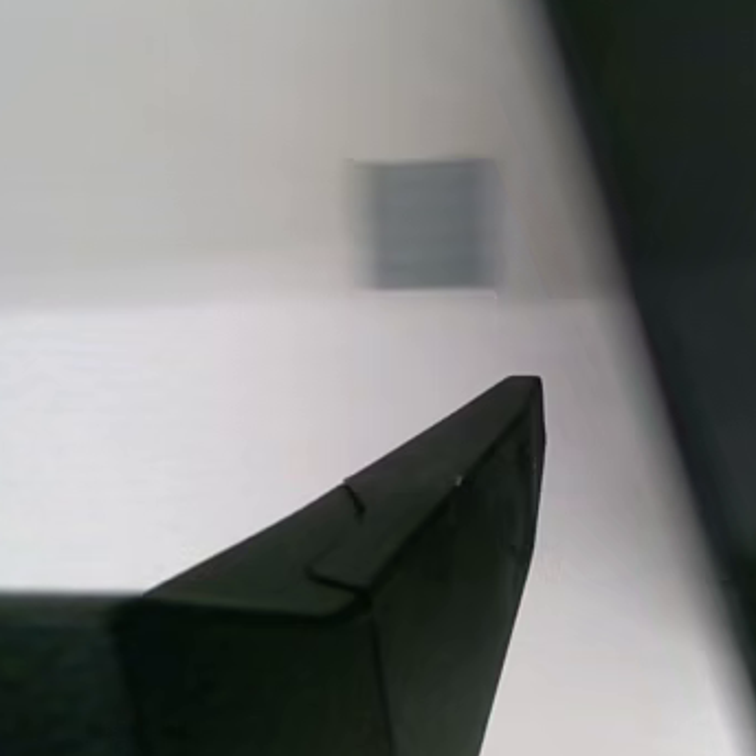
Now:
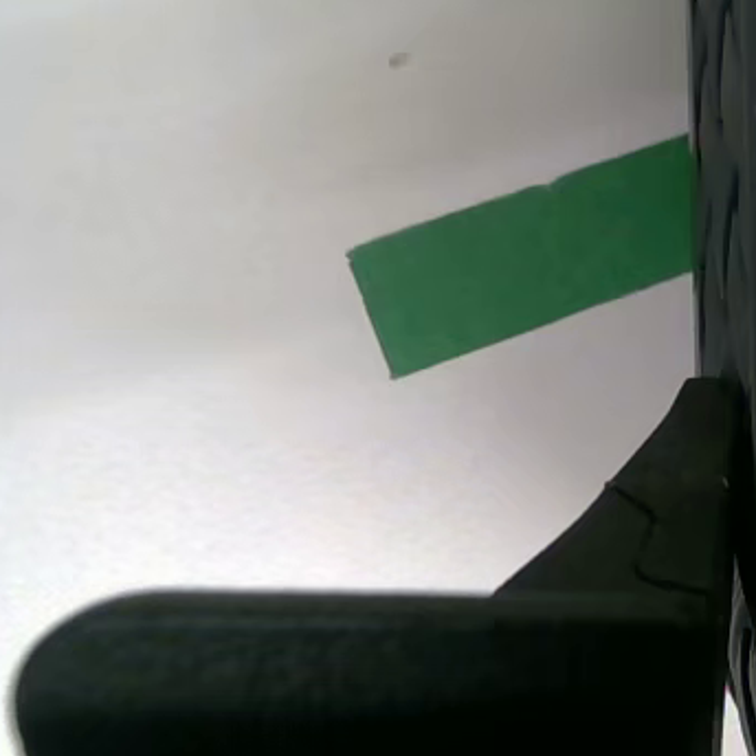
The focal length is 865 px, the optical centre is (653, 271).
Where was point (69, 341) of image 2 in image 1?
out of view
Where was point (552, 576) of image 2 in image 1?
on the gripper
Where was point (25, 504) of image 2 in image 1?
out of view
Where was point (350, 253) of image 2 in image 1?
out of view
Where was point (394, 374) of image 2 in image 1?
out of view
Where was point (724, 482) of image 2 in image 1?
on the gripper
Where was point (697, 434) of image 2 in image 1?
on the gripper
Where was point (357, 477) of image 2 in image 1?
out of view
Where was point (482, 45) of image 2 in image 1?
out of view
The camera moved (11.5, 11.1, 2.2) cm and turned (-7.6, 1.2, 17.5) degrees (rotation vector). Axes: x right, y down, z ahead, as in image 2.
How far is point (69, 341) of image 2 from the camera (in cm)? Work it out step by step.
Match in image 1: out of view, so can't triangulate
Depth by eye ≈ 15.1 cm
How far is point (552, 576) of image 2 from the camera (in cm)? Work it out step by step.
Match in image 1: it moves with the camera, so can't triangulate
Depth by eye ≈ 5.8 cm
